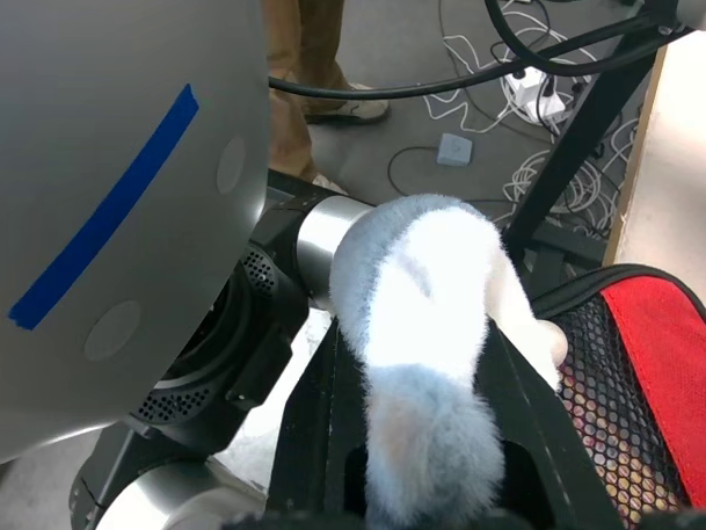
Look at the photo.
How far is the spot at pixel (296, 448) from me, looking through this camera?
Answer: 61 mm.
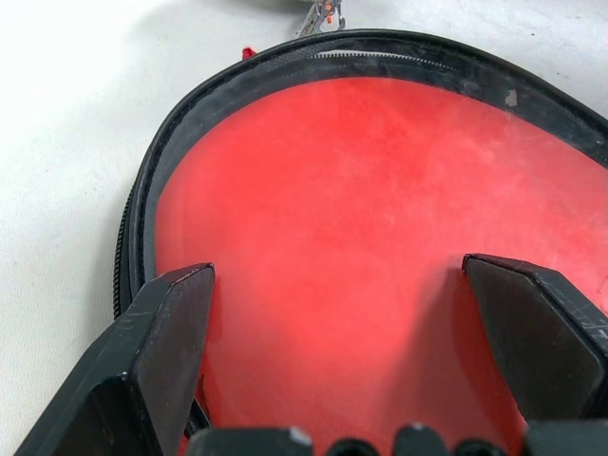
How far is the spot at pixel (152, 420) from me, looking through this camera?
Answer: 62 mm.
